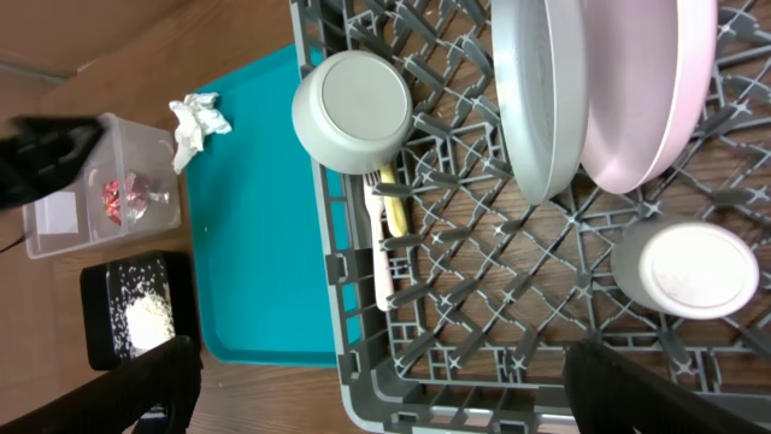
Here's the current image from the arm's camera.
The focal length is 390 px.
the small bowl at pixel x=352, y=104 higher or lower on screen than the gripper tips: Higher.
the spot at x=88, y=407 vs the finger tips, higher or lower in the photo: Lower.
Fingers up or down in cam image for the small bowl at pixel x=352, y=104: Up.
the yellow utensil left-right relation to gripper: Right.
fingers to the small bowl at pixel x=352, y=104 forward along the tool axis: 28.6 centimeters.
